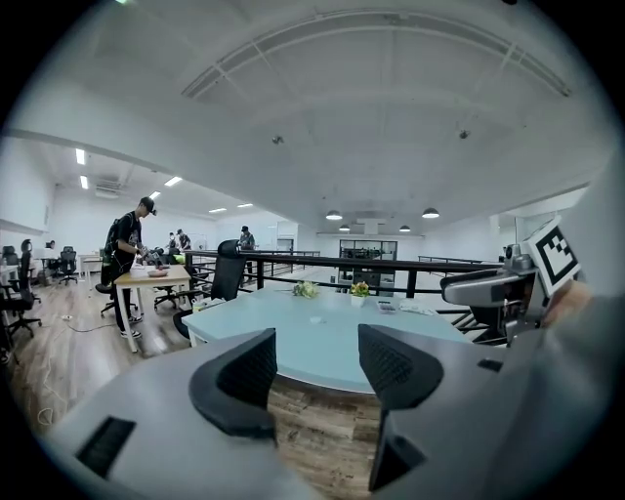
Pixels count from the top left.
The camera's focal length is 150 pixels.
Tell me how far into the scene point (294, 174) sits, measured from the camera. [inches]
Estimated at 154.7 in.
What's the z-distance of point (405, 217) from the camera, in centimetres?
I'd estimate 574.6 cm.
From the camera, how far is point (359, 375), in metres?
I'd say 0.315 m.
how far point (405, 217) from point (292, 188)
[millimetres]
I get 4885 mm.
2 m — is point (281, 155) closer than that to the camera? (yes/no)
no
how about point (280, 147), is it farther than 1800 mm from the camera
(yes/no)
yes
